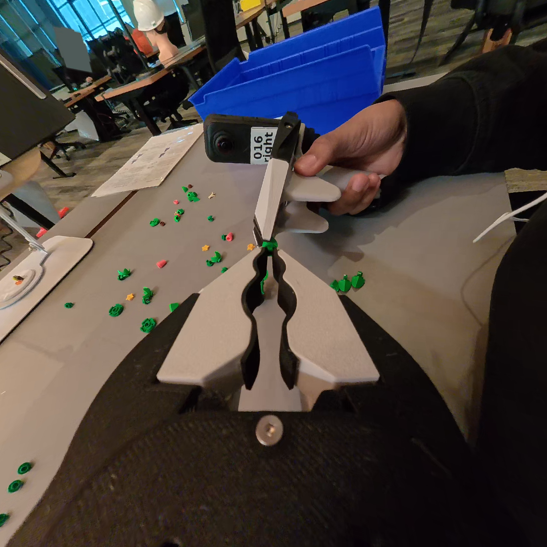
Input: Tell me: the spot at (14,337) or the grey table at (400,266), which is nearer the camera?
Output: the grey table at (400,266)
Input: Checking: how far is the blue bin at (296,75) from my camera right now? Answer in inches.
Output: roughly 12.3 inches
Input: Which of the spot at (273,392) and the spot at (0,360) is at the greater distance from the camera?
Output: the spot at (0,360)
